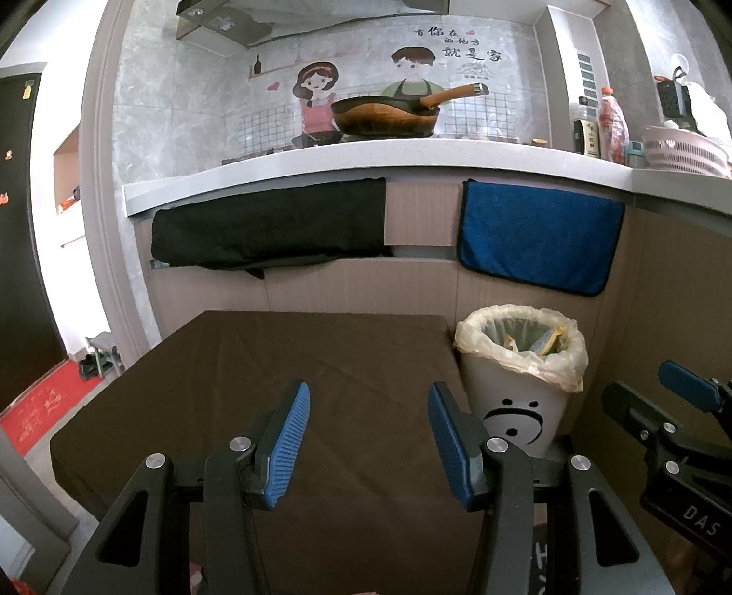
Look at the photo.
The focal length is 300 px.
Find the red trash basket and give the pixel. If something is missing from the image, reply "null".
null
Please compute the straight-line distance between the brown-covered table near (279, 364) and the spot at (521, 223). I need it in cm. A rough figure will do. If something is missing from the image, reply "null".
52 centimetres
